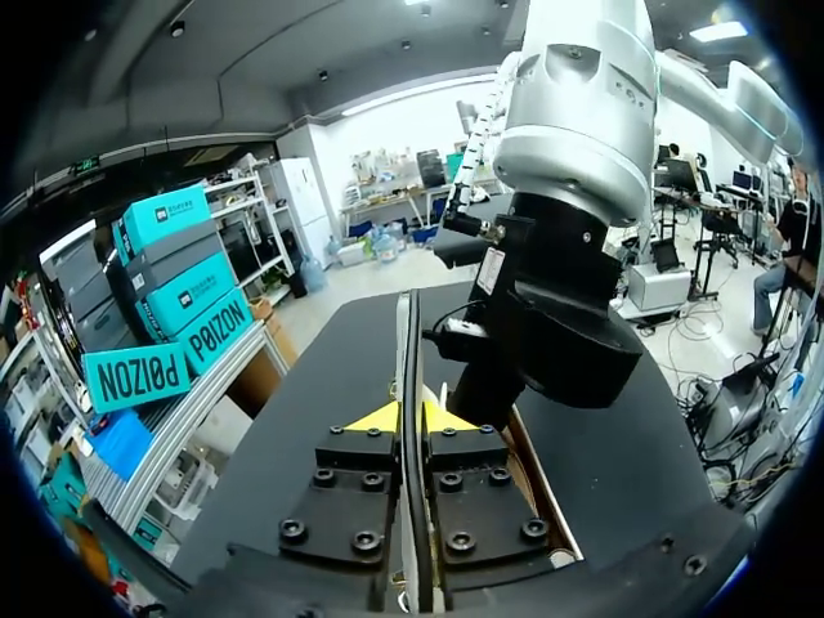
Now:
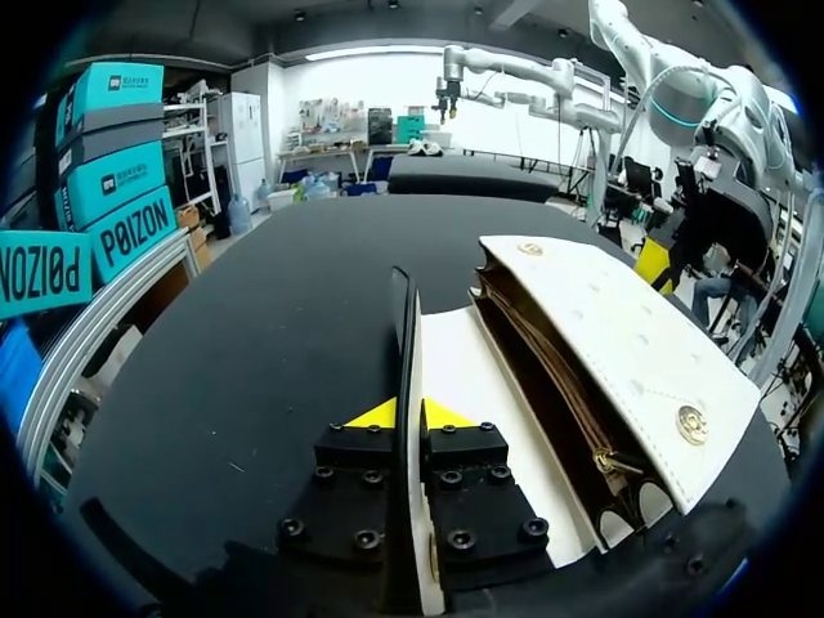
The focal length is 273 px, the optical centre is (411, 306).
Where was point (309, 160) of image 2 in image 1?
[371, 211]
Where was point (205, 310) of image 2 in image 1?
[286, 424]
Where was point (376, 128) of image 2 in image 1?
[428, 170]
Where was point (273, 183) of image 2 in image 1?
[341, 238]
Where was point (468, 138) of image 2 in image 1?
hidden
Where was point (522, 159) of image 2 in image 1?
hidden
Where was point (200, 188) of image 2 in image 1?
[270, 253]
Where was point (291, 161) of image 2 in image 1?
[354, 215]
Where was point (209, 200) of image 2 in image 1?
[281, 263]
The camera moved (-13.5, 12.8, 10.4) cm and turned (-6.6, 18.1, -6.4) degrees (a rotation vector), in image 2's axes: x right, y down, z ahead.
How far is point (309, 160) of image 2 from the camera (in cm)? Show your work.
Match in image 1: (371, 211)
Lens distortion: too large to triangulate
Depth: about 393.0 cm
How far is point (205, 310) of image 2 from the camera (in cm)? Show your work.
Match in image 1: (286, 424)
Lens distortion: too large to triangulate
Depth: about 24.0 cm
